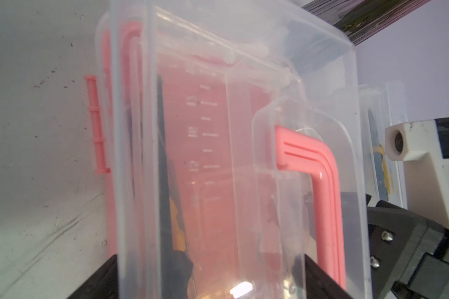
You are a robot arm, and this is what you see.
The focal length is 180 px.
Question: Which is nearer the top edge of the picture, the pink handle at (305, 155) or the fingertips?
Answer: The pink handle at (305, 155).

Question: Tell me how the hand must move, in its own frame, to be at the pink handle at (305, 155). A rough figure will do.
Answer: Right 5 cm, up 5 cm, forward 2 cm.

